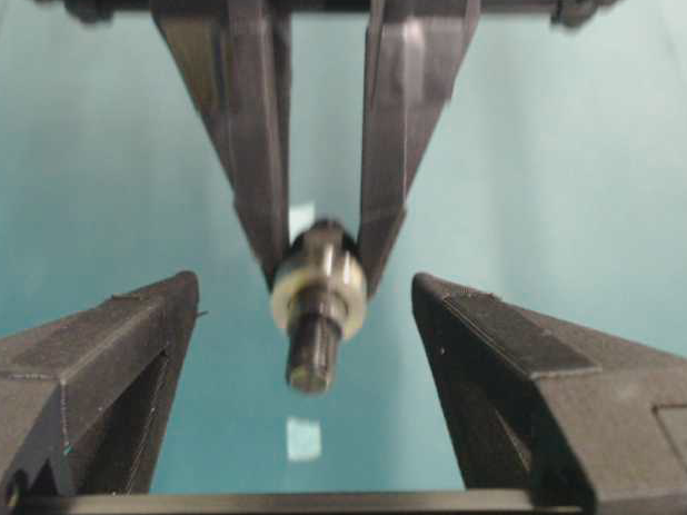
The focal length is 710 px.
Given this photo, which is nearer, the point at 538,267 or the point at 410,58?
the point at 410,58

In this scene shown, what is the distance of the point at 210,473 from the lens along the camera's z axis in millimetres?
211

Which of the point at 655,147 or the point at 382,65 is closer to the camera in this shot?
the point at 382,65

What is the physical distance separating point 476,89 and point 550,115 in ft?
0.101

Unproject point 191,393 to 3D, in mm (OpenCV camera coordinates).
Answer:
(-48, 43, 222)

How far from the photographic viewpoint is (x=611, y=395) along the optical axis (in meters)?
0.078

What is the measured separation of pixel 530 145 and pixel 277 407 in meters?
0.138

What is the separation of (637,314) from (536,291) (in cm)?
3.5

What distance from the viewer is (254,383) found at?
0.735 feet

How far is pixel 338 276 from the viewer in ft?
0.450

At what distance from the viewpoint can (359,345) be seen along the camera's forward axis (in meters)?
0.232

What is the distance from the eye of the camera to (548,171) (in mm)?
265

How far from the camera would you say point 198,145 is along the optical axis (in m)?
0.259

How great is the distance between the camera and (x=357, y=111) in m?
0.267

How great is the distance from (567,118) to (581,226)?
0.048 m

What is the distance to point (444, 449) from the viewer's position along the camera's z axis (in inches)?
8.59

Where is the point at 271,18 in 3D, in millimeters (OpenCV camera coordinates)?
(-13, -44, 130)

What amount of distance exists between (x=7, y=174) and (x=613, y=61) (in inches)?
9.46

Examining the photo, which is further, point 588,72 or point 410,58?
point 588,72

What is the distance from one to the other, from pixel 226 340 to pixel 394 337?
0.180 ft

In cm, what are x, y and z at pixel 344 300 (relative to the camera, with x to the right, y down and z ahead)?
(0.0, 0.9, 13.9)
